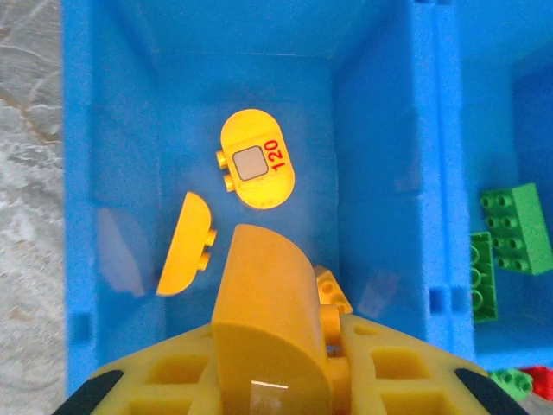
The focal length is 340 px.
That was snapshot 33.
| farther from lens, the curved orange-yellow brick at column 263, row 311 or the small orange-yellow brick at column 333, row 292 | the small orange-yellow brick |
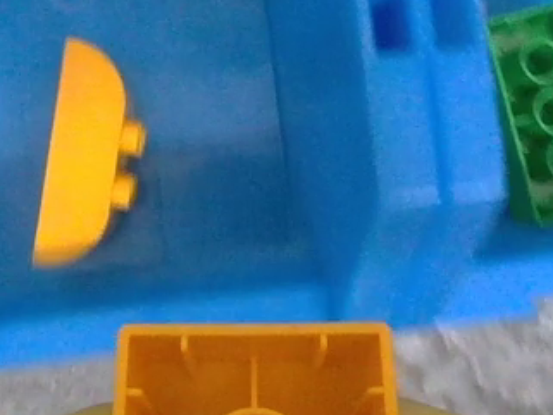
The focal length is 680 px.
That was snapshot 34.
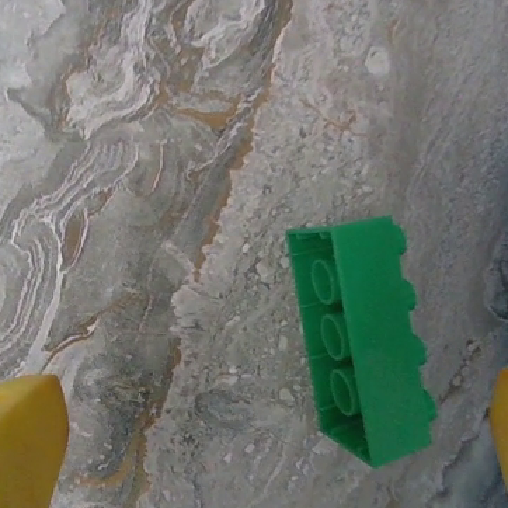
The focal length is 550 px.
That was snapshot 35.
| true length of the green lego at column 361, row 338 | 6.3 centimeters |
